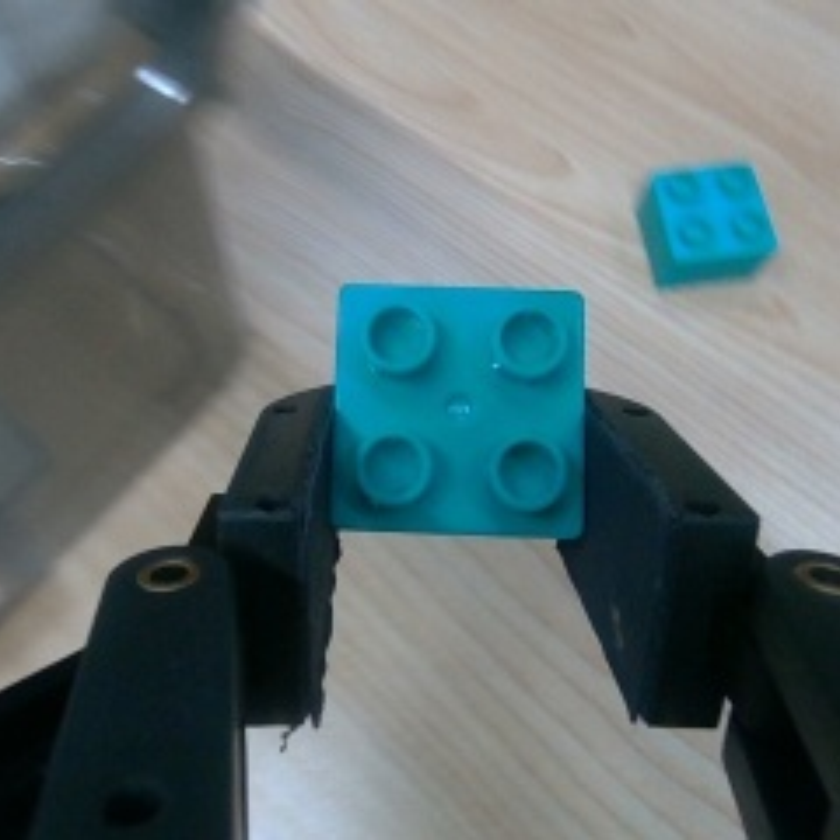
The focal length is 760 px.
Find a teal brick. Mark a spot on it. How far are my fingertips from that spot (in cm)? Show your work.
Where the fingertips would meet: at (436, 463), depth ~ 11.2 cm
Teal brick: at (456, 439), depth ~ 10.1 cm
Ahead = object depth - fingertip depth = 10.1 - 11.2 = -1.1 cm
Right of the fingertips ~ 0.2 cm
Down from the fingertips ~ -0.4 cm
Total distance = sqrt(ahead**2 + right**2 + down**2) = sqrt((-1.1)**2 + 0.2**2 + (-0.4)**2) = 1.2 cm
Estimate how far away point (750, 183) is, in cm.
23.3
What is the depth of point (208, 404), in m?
0.236
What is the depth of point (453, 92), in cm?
27.2
